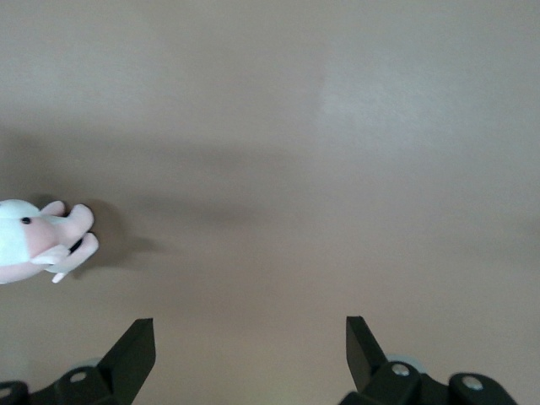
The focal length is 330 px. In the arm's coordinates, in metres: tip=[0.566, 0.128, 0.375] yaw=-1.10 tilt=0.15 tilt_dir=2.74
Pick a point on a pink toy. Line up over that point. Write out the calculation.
Pink toy: at (38, 240)
Going straight down, the gripper lands at: (290, 191)
Gap right in the picture ~ -0.338 m
Gap up in the picture ~ -0.048 m
Picture right, in the arm's axes = (cos(yaw), sin(yaw)) = (cos(-1.10), sin(-1.10)) = (0.454, -0.891)
Picture up, in the arm's axes = (-sin(yaw), cos(yaw)) = (0.891, 0.454)
Move = gap right * picture right + gap up * picture up = -0.338 * (0.454, -0.891) + (-0.048) * (0.891, 0.454) = (-0.196, 0.279) m
Goal = tip + move = (0.566, 0.128) + (-0.196, 0.279) = (0.370, 0.407) m
Distance to move = sqrt((-0.196)**2 + 0.279**2) = 0.341 m
Lined up before moving (within 0.02 m)? 0.341 >= 0.02, so no
